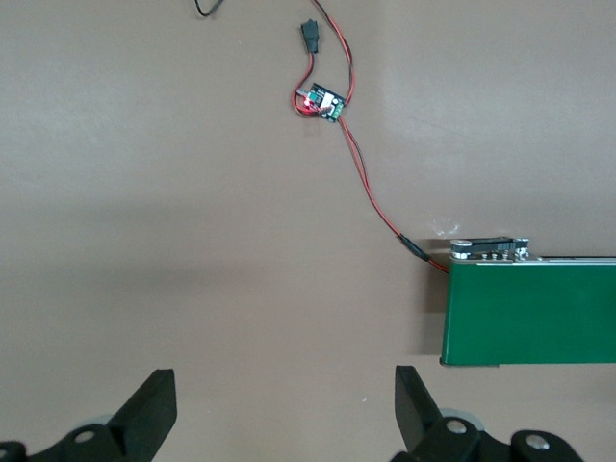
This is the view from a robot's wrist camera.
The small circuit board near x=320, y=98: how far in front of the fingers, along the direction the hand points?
35.6 centimeters
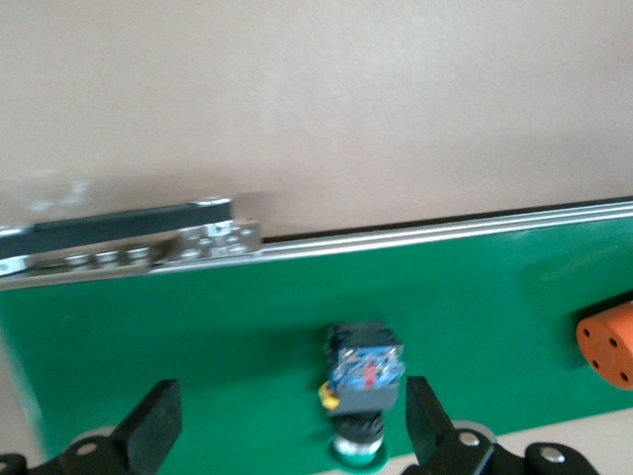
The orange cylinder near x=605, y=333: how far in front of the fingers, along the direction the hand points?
6.4 centimeters
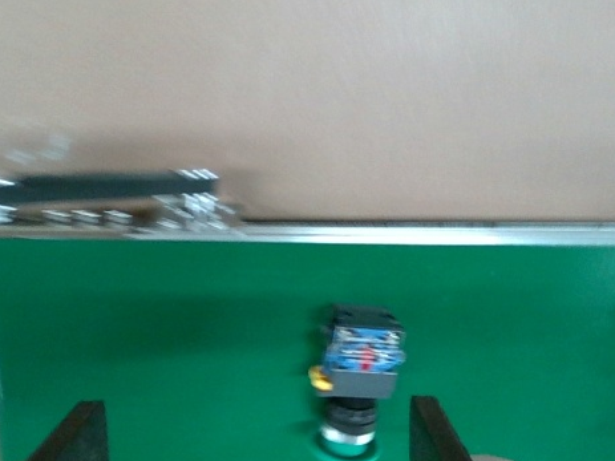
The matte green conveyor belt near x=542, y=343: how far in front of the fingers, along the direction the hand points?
12.6 centimeters
